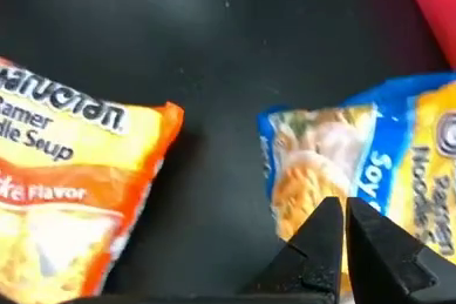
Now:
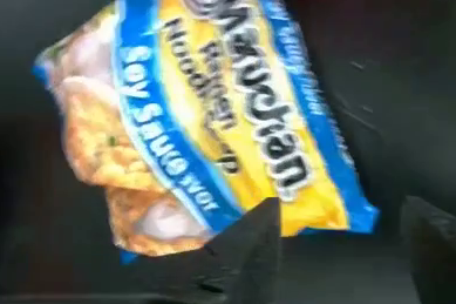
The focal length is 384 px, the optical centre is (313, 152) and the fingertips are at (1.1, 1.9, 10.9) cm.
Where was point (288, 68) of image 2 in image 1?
out of view
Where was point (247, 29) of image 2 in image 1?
out of view
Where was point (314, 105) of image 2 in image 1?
out of view
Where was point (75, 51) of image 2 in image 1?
[323, 132]
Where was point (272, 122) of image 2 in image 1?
out of view
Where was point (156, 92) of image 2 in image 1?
[383, 196]
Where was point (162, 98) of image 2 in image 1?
[385, 201]
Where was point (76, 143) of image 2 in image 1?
[292, 207]
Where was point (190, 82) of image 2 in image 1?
[414, 199]
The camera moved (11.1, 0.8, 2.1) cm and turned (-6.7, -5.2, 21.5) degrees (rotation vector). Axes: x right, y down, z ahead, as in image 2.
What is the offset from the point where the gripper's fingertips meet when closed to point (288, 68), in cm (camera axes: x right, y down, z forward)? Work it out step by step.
In image 1: out of view, so can't triangulate
Estimated depth ≈ 14.1 cm
Right of the camera = (x − centre x) × depth / focal length = (288 − 313) × 14.1 / 384 = -0.9 cm
Down from the camera = (y − centre y) × depth / focal length = (68 − 152) × 14.1 / 384 = -3.1 cm
Offset = (right, down, depth) − fingertips = (-0.9, -3.1, 14.1) − (1.1, 1.9, 10.9) = (-2.0, -5.0, 3.2) cm
If I closed now, would that point be between the fingertips? no
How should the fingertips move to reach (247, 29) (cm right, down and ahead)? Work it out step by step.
In image 1: out of view, so can't triangulate
Estimated depth ≈ 14.3 cm
Right of the camera = (x − centre x) × depth / focal length = (247 − 313) × 14.3 / 384 = -2.5 cm
Down from the camera = (y − centre y) × depth / focal length = (29 − 152) × 14.3 / 384 = -4.6 cm
Offset = (right, down, depth) − fingertips = (-2.5, -4.6, 14.3) − (1.1, 1.9, 10.9) = (-3.6, -6.5, 3.4) cm
If I closed now, would that point be between the fingertips? no
